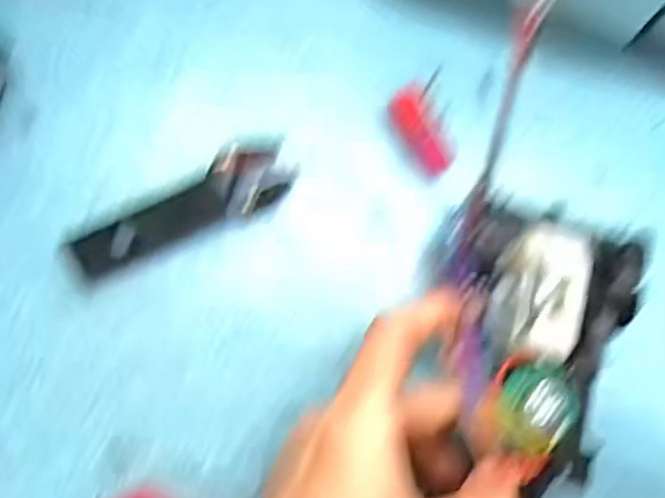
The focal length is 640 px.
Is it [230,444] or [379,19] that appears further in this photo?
[379,19]

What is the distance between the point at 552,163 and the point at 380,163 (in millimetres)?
82

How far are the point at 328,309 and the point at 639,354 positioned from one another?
14.1cm

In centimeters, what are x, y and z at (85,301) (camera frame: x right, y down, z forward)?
(-9.5, 2.0, 24.8)

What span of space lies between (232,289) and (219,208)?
0.033 meters

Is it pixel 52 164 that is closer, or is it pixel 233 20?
pixel 52 164

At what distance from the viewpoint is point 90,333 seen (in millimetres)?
248

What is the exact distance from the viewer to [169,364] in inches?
9.85

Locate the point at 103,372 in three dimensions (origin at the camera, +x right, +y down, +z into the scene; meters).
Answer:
(-0.088, 0.047, 0.247)

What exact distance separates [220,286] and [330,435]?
8.8 centimetres

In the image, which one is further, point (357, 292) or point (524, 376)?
point (357, 292)

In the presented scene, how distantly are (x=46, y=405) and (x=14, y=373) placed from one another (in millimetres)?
17

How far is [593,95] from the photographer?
29.6cm

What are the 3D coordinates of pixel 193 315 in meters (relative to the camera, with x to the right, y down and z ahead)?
(-0.055, 0.026, 0.255)

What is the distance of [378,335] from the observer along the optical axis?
0.213 m

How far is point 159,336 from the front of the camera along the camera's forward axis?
0.252 metres

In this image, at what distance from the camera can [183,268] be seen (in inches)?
10.12

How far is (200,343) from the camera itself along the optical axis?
0.830ft

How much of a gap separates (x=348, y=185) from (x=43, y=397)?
146 millimetres

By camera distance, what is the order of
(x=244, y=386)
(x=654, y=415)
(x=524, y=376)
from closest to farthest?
(x=524, y=376), (x=244, y=386), (x=654, y=415)

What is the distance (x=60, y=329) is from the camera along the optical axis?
247 mm

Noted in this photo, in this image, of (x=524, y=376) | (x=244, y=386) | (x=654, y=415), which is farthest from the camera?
(x=654, y=415)

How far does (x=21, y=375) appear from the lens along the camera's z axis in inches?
9.47
